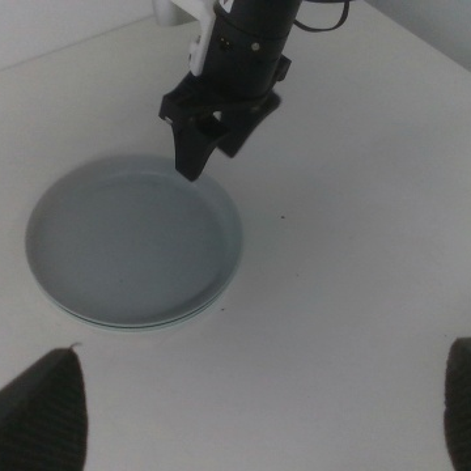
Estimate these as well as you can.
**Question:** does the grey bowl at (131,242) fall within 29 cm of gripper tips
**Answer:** No.

